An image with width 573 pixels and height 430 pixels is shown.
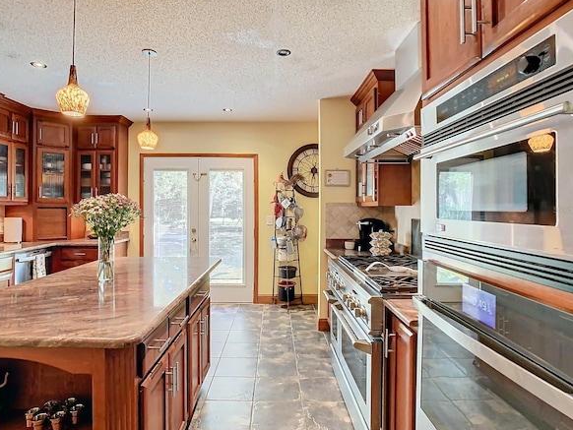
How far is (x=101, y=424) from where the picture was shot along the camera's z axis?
1.23m

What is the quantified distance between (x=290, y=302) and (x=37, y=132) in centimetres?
394

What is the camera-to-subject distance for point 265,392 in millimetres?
2704

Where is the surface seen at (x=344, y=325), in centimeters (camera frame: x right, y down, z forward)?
(38, 73, 244)

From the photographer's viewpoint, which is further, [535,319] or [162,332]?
[162,332]

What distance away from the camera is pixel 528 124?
2.36ft

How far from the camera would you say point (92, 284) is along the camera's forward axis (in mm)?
2005

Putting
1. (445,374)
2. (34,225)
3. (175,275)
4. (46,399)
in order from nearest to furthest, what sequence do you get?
(445,374)
(46,399)
(175,275)
(34,225)

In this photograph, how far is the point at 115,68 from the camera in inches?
121

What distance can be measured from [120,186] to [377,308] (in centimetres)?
415

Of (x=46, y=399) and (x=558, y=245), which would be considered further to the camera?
(x=46, y=399)

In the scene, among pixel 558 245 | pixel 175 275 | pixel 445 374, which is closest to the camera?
pixel 558 245

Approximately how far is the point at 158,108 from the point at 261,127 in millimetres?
1426

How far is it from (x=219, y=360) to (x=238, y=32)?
105 inches

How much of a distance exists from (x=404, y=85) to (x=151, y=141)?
2187mm

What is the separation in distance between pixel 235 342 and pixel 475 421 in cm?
299

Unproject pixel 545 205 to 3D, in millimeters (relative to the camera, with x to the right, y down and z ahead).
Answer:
(492, -19, 707)

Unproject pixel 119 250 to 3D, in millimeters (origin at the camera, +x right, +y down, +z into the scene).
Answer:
(-2269, 480, 4886)

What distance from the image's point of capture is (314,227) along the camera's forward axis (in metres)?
5.20

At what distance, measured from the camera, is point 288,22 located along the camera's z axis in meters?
2.33

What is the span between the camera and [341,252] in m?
3.59

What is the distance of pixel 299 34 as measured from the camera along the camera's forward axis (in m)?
2.50

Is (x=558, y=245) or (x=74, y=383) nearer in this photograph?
(x=558, y=245)
